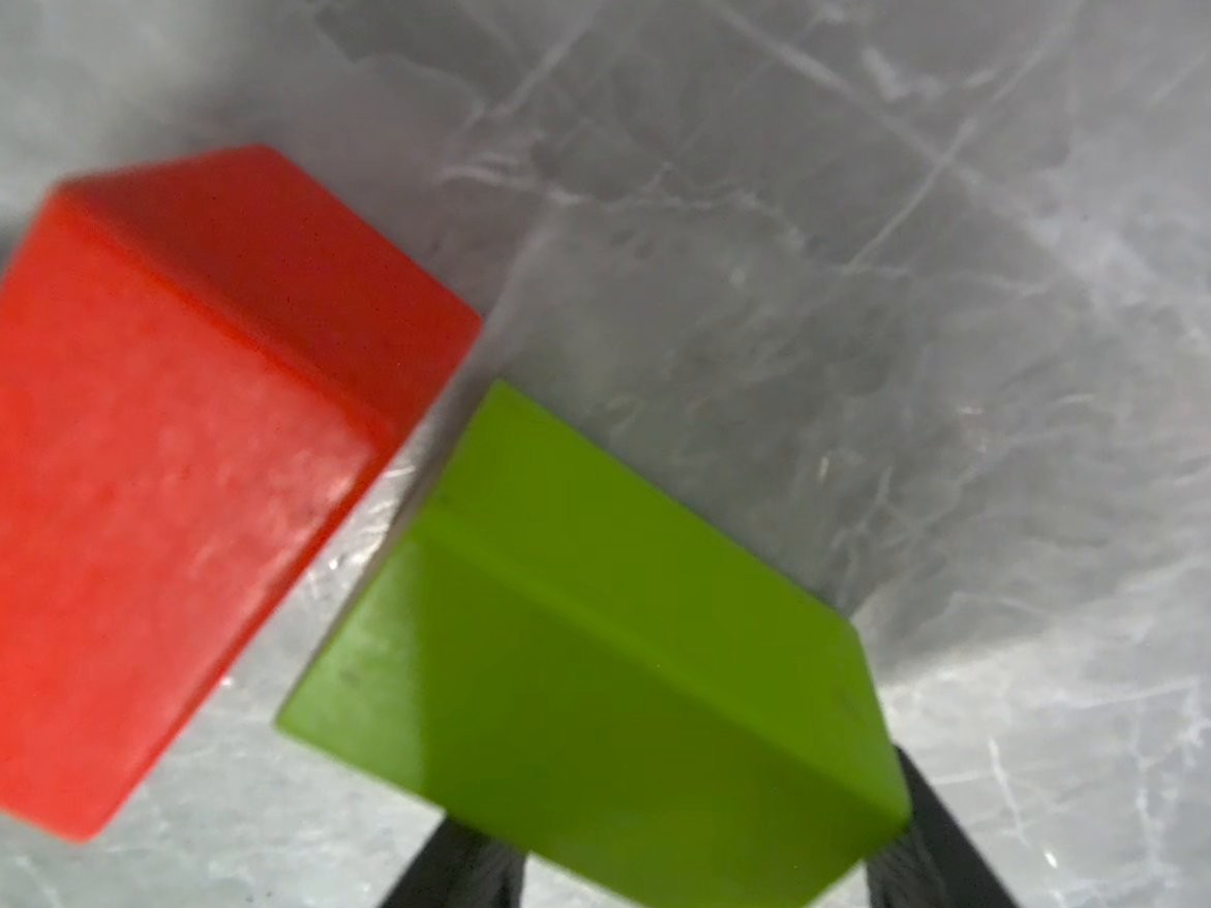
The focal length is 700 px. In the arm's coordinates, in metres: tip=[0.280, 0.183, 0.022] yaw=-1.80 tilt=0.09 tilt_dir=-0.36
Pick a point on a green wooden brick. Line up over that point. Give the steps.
Green wooden brick: at (573, 671)
Spot straight below the gripper: (668, 791)
Offset right in the picture ≈ -0.009 m
Offset up in the picture ≈ 0.034 m
Picture right, in the arm's axes = (cos(yaw), sin(yaw)) = (cos(-1.80), sin(-1.80)) = (-0.227, -0.974)
Picture up, in the arm's axes = (-sin(yaw), cos(yaw)) = (0.974, -0.227)
Move = offset right × picture right + offset up × picture up = -0.009 × (-0.227, -0.974) + 0.034 × (0.974, -0.227) = (0.035, 0.001) m
Target = tip + move = (0.280, 0.183) + (0.035, 0.001) = (0.315, 0.184) m
Distance to move = √(0.035² + 0.001²) = 0.035 m
Lined up before the move (within 0.02 m)? 0.035 ≥ 0.02, so no
